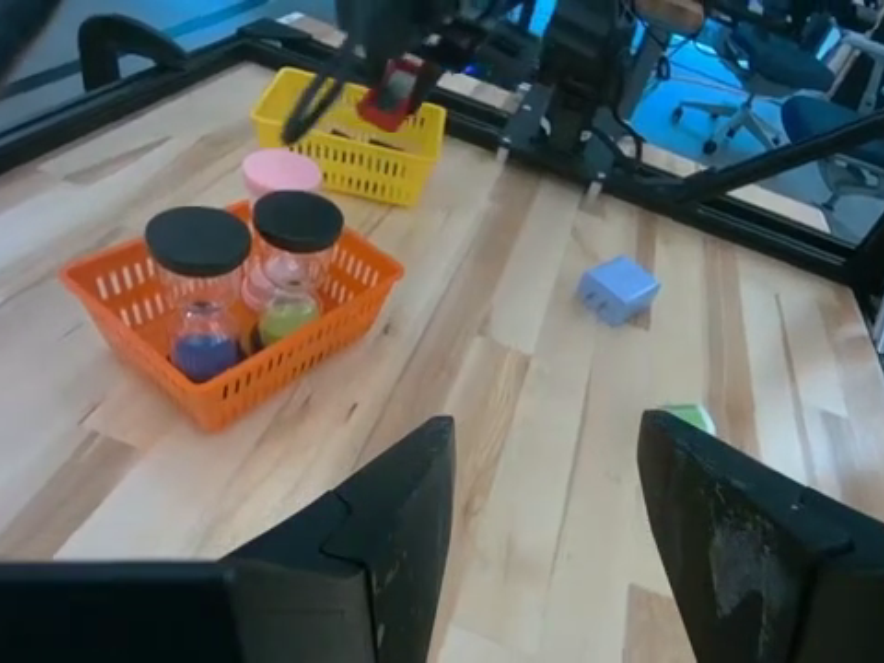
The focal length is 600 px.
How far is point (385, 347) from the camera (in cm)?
40.3
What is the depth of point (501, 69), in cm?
40.1
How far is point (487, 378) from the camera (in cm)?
40.7
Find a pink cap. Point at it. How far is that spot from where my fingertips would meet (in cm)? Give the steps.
Where the fingertips would meet: at (554, 441), depth: about 11.0 cm
Pink cap: at (284, 174), depth: about 33.8 cm
Ahead = object depth - fingertip depth = 33.8 - 11.0 = 22.8 cm
Right of the fingertips: about -13.2 cm
Down from the fingertips: about -11.2 cm
Distance = sqrt(ahead^2 + right^2 + down^2) = sqrt(22.8^2 + (-13.2)^2 + (-11.2)^2) = 28.6 cm
